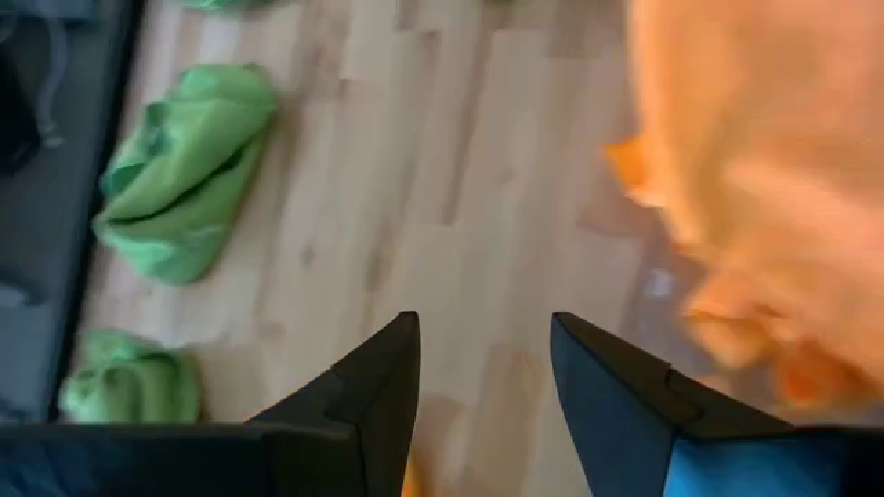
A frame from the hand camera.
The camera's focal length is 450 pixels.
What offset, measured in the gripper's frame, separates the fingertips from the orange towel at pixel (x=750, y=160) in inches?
right: 4.7 inches; up: 1.1 inches; forward: 3.8 inches
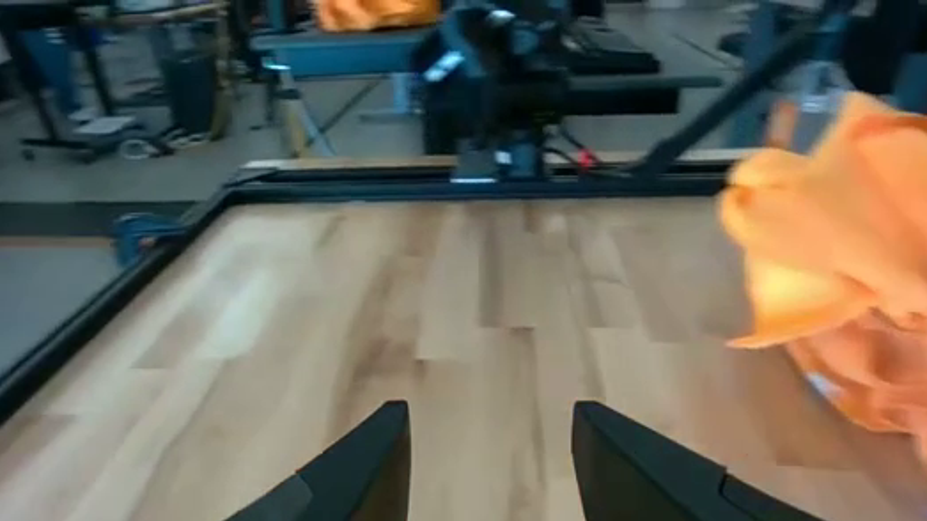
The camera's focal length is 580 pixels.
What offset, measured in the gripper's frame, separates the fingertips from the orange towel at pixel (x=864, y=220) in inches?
right: 8.4 inches; up: 0.2 inches; forward: 8.1 inches
